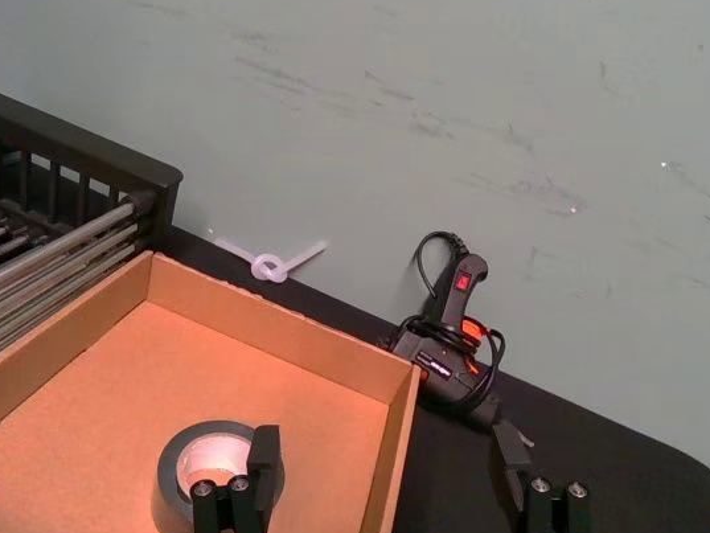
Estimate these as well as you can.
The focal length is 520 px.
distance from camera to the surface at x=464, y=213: 38.9 centimetres.
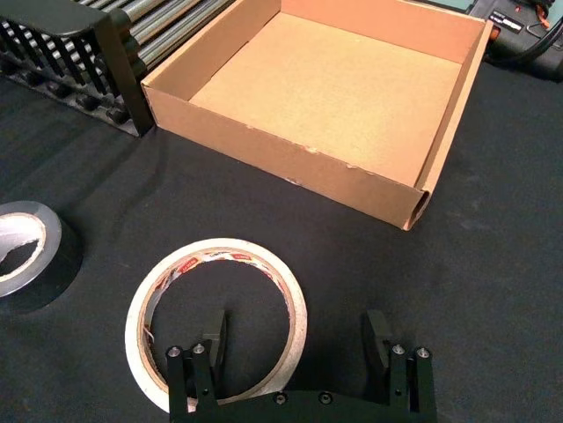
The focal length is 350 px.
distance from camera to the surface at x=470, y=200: 22.8 centimetres.
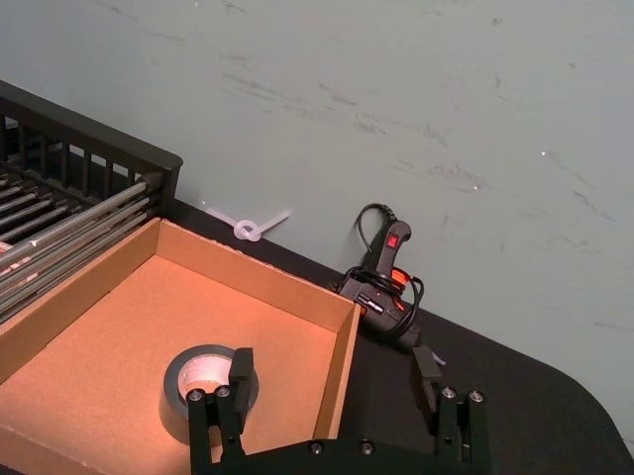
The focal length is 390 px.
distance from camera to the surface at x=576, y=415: 38.0 centimetres.
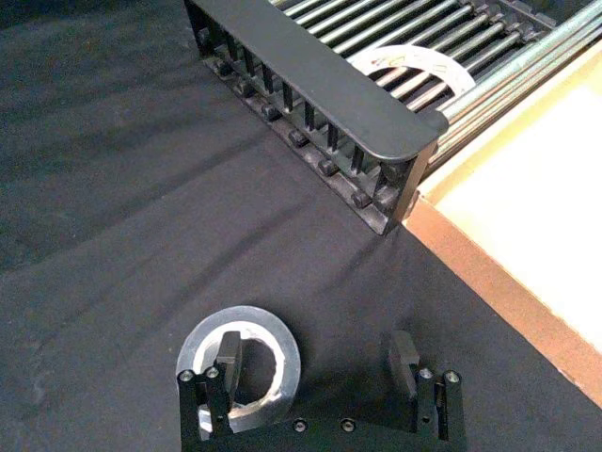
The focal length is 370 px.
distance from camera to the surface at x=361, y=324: 20.5 centimetres.
